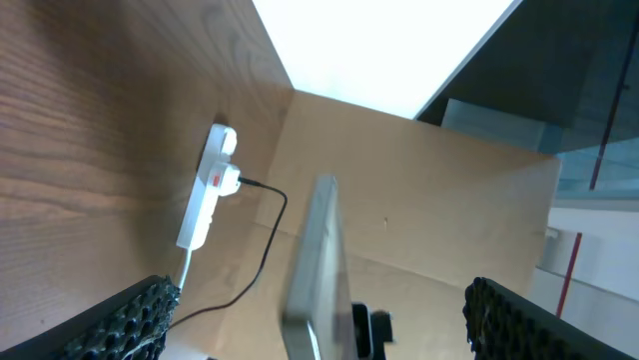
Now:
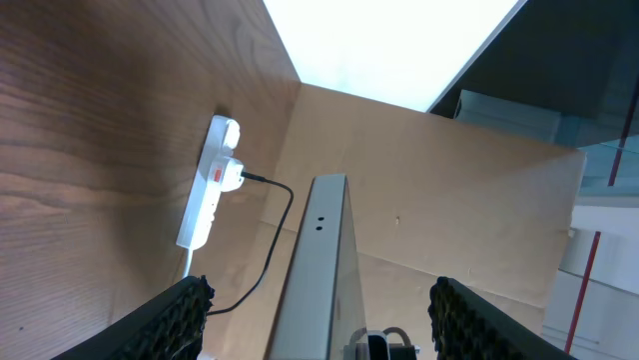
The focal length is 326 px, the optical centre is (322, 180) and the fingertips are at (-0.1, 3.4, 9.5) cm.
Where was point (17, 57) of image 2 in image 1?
[51, 82]
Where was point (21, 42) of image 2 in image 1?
[55, 70]
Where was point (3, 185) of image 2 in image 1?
[34, 193]
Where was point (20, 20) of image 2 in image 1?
[55, 51]
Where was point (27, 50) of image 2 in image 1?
[59, 76]
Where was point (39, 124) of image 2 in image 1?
[65, 139]
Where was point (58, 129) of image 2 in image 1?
[80, 143]
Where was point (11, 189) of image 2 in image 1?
[40, 197]
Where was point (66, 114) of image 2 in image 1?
[87, 129]
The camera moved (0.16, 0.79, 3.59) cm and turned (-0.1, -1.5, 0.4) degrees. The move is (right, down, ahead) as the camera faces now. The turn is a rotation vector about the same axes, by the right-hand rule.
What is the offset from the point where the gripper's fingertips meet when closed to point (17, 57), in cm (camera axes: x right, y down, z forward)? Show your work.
Match in image 1: (51, 82)
Lens distortion: small
Corrected for the turn = (51, 82) rotated by (0.1, 1.5, -0.4) degrees = (64, 85)
Parallax in x = 64 - 17 = 47 px
Pixels from centre = 64 - 322 = -258 px
Depth = (focal length * move right - pixels from centre * move ahead) / parallax = (326 * 0.16 - (-258) * 3.59) / 47 = (52.16 - (-926.22)) / 47 = 978.38 / 47 = 20.8 cm
Right of the camera ~ -19.7 cm
Down from the camera ~ -7.9 cm
Offset = (right, down, depth) - fingertips = (-19.7, -7.9, 20.8) - (-0.1, 3.4, 9.5) = (-19.6, -11.3, 11.3) cm
Between the fingers? no
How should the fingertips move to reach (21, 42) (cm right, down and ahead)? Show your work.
Match in image 1: (55, 70)
Lens distortion: small
Corrected for the turn = (55, 70) rotated by (0.1, 1.5, -0.4) degrees = (68, 73)
Parallax in x = 68 - 21 = 47 px
Pixels from centre = 68 - 322 = -254 px
Depth = (focal length * move right - pixels from centre * move ahead) / parallax = (326 * 0.16 - (-254) * 3.59) / 47 = (52.16 - (-911.86)) / 47 = 964.02 / 47 = 20.5 cm
Right of the camera ~ -19.1 cm
Down from the camera ~ -8.8 cm
Offset = (right, down, depth) - fingertips = (-19.1, -8.8, 20.5) - (-0.1, 3.4, 9.5) = (-19.0, -12.2, 11.0) cm
Between the fingers? no
